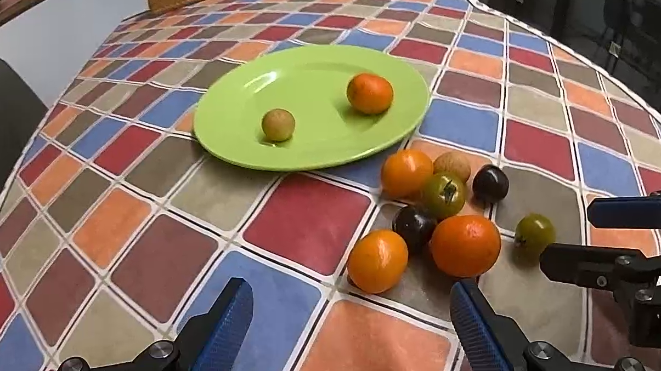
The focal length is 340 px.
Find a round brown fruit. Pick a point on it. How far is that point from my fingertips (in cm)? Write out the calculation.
Where the fingertips would meet: at (350, 283), depth ≈ 13.1 cm
Round brown fruit: at (277, 124), depth ≈ 25.9 cm
Ahead = object depth - fingertip depth = 25.9 - 13.1 = 12.8 cm
Right of the fingertips ≈ -5.8 cm
Down from the fingertips ≈ -9.2 cm
Distance = sqrt(ahead^2 + right^2 + down^2) = sqrt(12.8^2 + (-5.8)^2 + (-9.2)^2) = 16.8 cm
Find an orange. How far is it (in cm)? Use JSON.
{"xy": [465, 243], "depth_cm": 16.6}
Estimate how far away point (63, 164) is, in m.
0.290
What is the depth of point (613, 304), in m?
0.162
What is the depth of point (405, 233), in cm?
19.1
